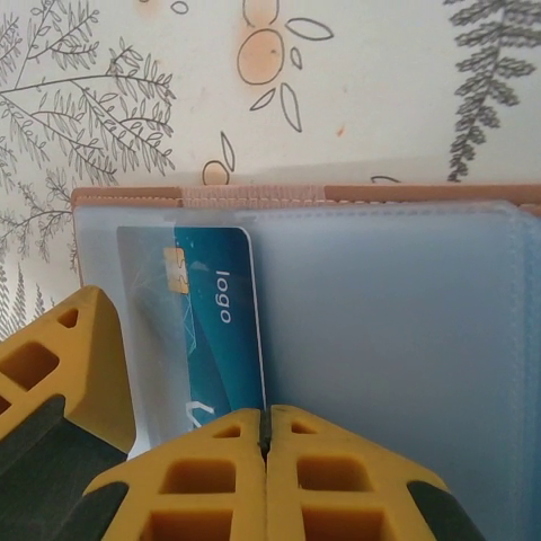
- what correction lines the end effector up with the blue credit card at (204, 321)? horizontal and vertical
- Left by 0.6 in, up by 0.5 in.
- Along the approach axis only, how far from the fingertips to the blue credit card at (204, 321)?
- 0.8 in.
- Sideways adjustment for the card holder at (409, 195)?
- Right by 1.0 in.
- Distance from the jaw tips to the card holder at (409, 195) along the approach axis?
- 0.3 in.
